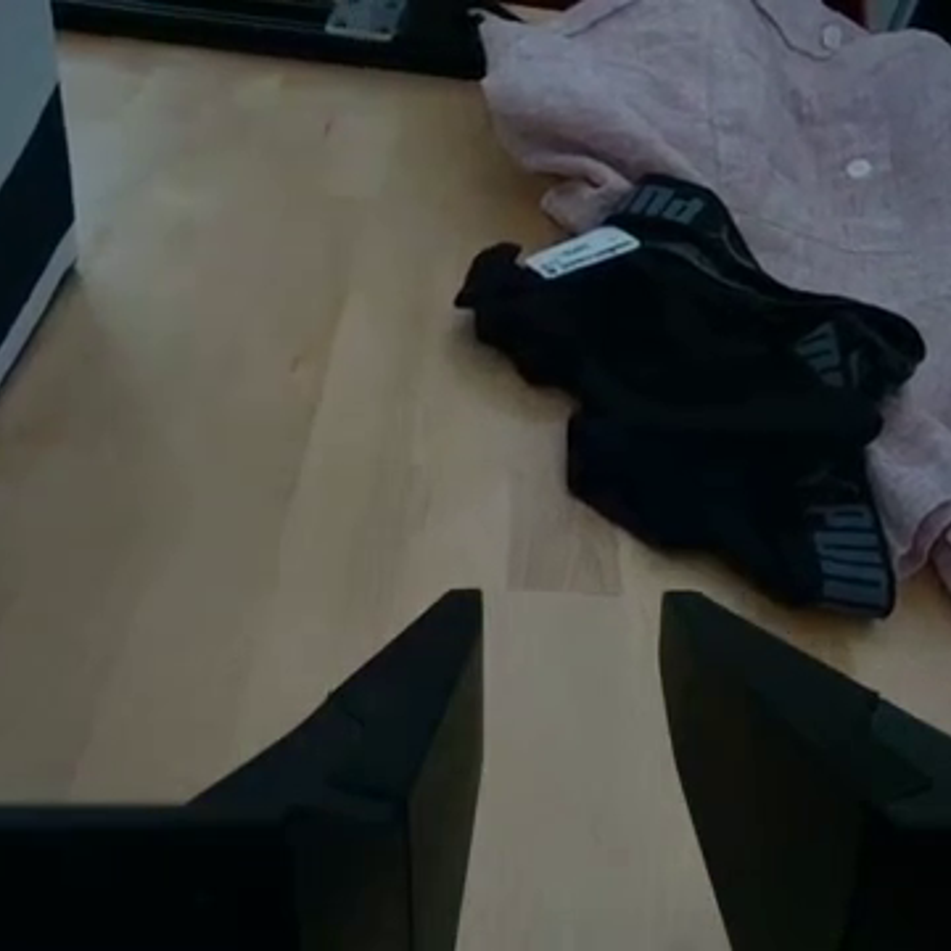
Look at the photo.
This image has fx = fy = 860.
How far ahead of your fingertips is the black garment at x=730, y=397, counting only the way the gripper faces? approx. 0.243 meters
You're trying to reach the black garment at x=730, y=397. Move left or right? right
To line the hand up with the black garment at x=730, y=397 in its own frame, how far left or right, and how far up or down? 0.084 meters to the right, then 0.030 meters down
